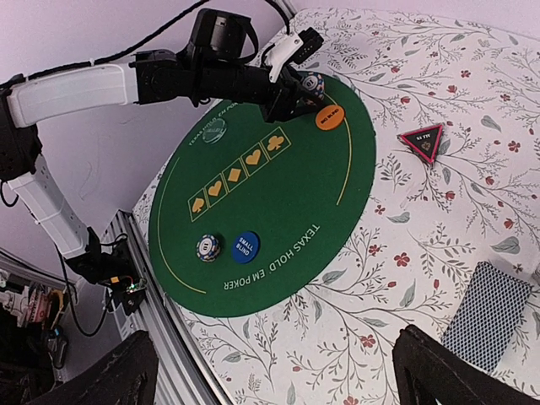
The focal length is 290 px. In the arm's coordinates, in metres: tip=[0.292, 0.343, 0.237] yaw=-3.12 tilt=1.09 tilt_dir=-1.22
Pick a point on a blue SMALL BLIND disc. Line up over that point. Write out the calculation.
Blue SMALL BLIND disc: pixel (245, 246)
Spot straight below the gripper: (389, 346)
Gap right in the picture: about -0.179 m
Gap up in the picture: about 0.156 m
Picture right, in the arm's axes = (cos(yaw), sin(yaw)) = (cos(-3.12), sin(-3.12)) = (-1.000, -0.022)
Picture up, in the arm's axes = (-sin(yaw), cos(yaw)) = (0.022, -1.000)
Move = gap right * picture right + gap up * picture up = -0.179 * (-1.000, -0.022) + 0.156 * (0.022, -1.000) = (0.182, -0.152) m
Goal = tip + move = (0.292, 0.343) + (0.182, -0.152) = (0.474, 0.191) m
Length of the move = sqrt(0.182^2 + (-0.152)^2) = 0.237 m
Lined up to begin with (within 0.02 m)? 0.237 >= 0.02, so no
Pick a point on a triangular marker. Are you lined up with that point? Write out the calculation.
Triangular marker: pixel (422, 142)
Spot straight below the gripper: (389, 346)
Gap right in the picture: about 0.093 m
Gap up in the picture: about 0.224 m
Picture right, in the arm's axes = (cos(yaw), sin(yaw)) = (cos(-3.12), sin(-3.12)) = (-1.000, -0.022)
Picture up, in the arm's axes = (-sin(yaw), cos(yaw)) = (0.022, -1.000)
Move = gap right * picture right + gap up * picture up = 0.093 * (-1.000, -0.022) + 0.224 * (0.022, -1.000) = (-0.088, -0.226) m
Goal = tip + move = (0.292, 0.343) + (-0.088, -0.226) = (0.204, 0.117) m
Length of the move = sqrt((-0.088)^2 + (-0.226)^2) = 0.243 m
Lined up (within 0.02 m)? 0.243 >= 0.02, so no
